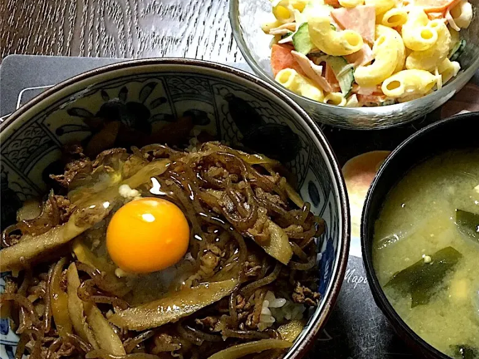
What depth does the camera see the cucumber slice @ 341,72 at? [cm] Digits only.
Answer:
45.4
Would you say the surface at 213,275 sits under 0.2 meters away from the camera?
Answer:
no
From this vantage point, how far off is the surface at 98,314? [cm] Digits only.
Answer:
36.4
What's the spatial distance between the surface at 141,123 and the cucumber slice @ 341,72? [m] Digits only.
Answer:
0.112
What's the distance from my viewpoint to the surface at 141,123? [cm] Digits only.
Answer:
40.4
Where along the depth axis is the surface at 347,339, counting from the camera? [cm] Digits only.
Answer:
41.6
